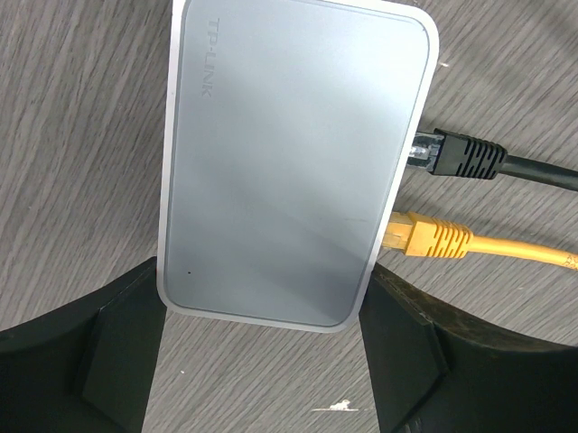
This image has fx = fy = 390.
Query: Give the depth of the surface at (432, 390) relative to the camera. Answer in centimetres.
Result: 8.1 cm
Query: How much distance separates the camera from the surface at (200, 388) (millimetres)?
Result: 195 mm
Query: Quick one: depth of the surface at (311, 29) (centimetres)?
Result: 10.1 cm
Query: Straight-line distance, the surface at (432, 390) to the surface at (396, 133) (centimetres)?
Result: 6.7 cm
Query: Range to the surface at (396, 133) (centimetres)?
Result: 11.2 cm
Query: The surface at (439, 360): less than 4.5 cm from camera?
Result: No
